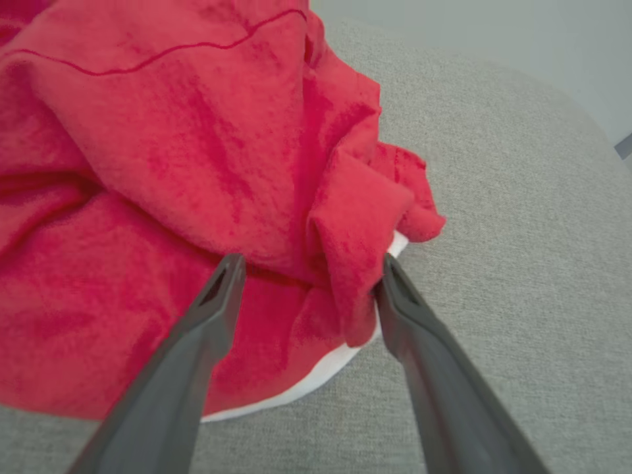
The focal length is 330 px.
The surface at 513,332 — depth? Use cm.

approx. 16.8 cm

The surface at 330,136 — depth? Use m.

approx. 0.134 m

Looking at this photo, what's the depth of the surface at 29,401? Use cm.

approx. 9.5 cm

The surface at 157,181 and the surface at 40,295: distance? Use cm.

approx. 5.6 cm

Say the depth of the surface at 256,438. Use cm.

approx. 11.6 cm

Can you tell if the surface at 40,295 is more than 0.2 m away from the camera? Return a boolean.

false

